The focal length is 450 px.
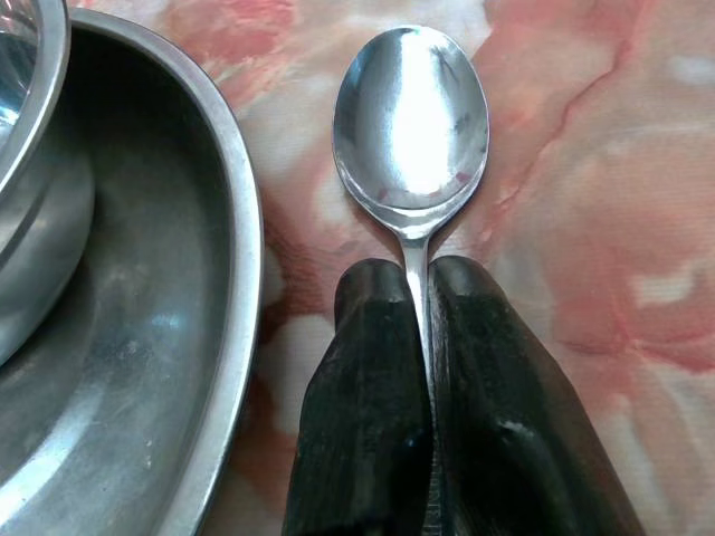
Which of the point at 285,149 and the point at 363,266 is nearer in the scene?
the point at 363,266

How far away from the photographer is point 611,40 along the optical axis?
13.4 centimetres

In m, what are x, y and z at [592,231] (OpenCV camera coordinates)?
(0.057, -0.008, 0.109)

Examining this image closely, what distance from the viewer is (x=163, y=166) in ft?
0.41

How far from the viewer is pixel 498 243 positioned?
11.0cm

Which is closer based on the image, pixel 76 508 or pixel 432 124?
pixel 76 508

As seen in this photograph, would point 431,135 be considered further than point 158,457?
Yes

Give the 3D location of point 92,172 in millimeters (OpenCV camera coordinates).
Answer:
(-72, -25, 122)

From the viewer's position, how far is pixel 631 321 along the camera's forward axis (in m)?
0.10

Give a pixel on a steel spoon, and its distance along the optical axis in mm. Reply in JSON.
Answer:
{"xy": [410, 120], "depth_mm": 125}

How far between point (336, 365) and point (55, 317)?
0.09 metres

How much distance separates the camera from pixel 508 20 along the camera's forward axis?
0.14 metres

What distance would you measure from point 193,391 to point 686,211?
0.12 meters

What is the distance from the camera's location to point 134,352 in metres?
0.11

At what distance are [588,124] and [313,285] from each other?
86 mm

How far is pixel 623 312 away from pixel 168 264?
10.9 cm

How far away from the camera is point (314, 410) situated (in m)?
0.06

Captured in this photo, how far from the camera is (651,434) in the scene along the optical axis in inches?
3.50
